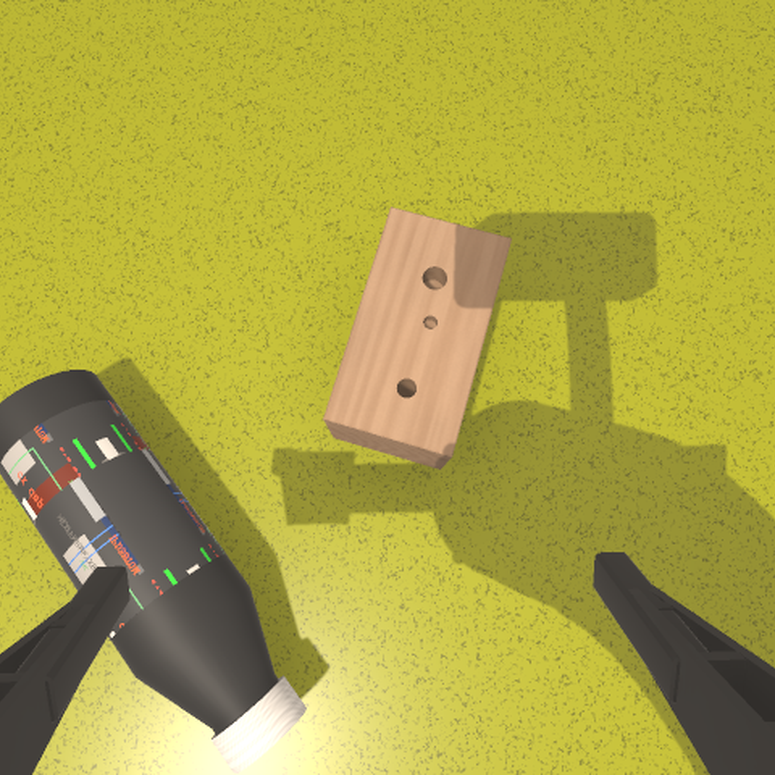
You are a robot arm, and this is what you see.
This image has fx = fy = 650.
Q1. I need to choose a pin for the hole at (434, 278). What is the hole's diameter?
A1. 0.9 centimeters.

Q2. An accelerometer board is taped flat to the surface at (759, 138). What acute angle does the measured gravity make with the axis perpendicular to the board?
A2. 0°.

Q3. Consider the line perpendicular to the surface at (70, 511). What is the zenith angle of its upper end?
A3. 10°.

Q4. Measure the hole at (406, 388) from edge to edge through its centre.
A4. 0.7 centimeters.

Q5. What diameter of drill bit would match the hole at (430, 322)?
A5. 0.5 centimeters.

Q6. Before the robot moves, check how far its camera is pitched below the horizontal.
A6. 78°.

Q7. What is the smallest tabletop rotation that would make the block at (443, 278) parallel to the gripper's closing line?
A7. 72°.

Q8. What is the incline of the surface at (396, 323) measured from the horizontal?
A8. 0°.

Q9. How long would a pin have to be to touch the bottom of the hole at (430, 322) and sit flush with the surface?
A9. 0.5 centimeters.

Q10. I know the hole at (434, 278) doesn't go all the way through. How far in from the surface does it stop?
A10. 1.3 centimeters.

